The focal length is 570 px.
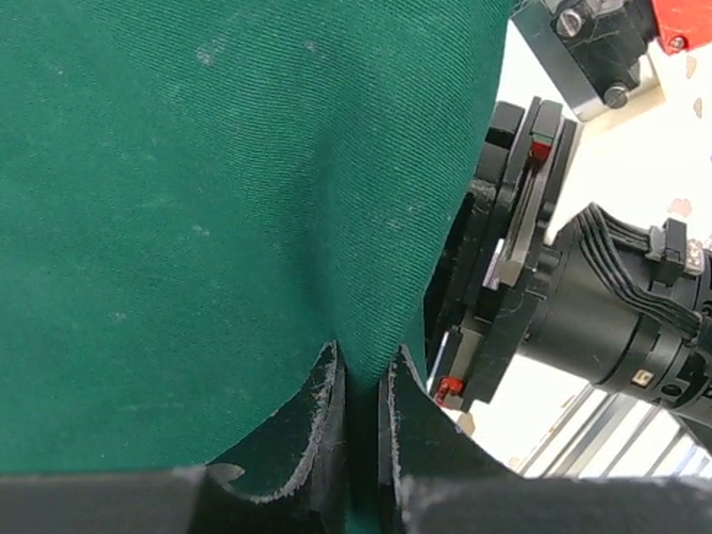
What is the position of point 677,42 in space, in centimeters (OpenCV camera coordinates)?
(7.0, -4.9, 11.6)

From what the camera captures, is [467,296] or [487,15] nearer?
[487,15]

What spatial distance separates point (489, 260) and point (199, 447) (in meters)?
0.112

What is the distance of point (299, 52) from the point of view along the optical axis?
0.424 ft

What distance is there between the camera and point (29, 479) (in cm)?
3.5

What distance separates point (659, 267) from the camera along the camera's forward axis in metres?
0.166

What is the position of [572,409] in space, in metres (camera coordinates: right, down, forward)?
(0.126, 0.084, 0.322)

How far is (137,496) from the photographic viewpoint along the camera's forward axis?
3.5 centimetres

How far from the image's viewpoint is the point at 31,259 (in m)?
0.183

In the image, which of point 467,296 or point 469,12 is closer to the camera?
point 469,12

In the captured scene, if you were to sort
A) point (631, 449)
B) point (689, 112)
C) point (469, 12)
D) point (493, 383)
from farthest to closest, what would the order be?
1. point (631, 449)
2. point (689, 112)
3. point (493, 383)
4. point (469, 12)

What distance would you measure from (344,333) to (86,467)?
13.2 centimetres

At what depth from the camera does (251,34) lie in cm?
13.3

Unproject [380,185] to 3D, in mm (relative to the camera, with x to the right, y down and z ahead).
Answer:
(5, -18, 121)

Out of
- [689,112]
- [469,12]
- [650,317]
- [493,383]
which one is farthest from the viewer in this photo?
[689,112]

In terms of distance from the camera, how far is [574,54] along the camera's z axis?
0.127m

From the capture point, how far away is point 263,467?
0.245 ft

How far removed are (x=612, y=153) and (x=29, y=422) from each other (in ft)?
0.971

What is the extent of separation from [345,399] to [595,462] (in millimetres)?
271

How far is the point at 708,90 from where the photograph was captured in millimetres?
310

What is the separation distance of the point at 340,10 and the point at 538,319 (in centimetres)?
10.8

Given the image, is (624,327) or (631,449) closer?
(624,327)
